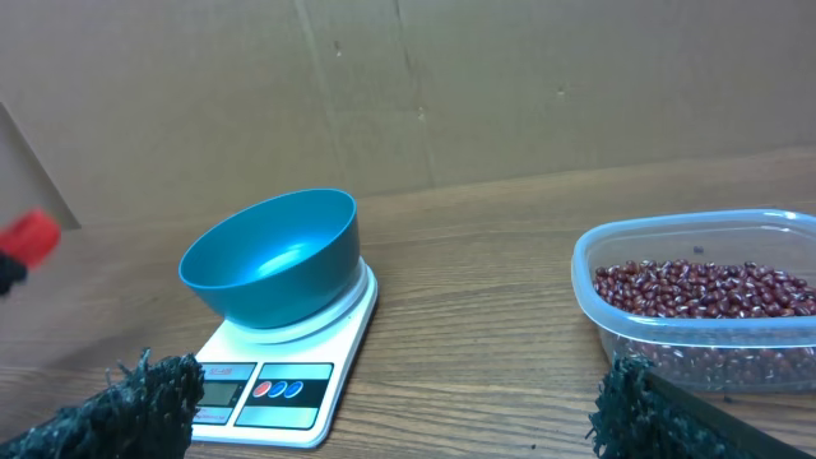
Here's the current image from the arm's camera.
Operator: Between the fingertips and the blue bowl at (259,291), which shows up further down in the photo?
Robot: the fingertips
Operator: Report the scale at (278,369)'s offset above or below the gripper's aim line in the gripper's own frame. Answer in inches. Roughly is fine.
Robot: down by 7 in
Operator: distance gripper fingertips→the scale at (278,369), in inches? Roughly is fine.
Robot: 11 in
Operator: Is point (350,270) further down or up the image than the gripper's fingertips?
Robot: up
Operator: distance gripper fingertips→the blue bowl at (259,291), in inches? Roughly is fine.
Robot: 10 in
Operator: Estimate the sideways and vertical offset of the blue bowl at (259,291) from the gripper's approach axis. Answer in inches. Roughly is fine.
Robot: left by 4 in, then down by 4 in
